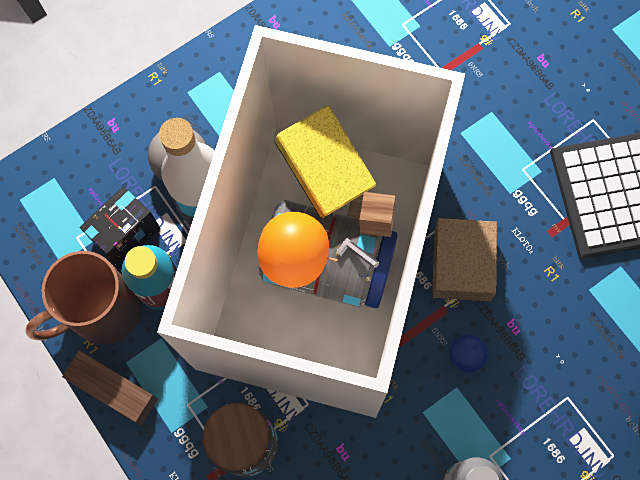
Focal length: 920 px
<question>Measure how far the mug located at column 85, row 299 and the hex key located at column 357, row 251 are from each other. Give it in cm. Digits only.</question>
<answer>32</answer>
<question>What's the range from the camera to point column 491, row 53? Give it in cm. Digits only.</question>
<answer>109</answer>
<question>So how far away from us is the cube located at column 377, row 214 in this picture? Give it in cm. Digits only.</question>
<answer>89</answer>
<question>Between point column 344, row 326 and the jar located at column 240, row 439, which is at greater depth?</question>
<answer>point column 344, row 326</answer>
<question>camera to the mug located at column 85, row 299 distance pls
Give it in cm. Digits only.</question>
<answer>101</answer>
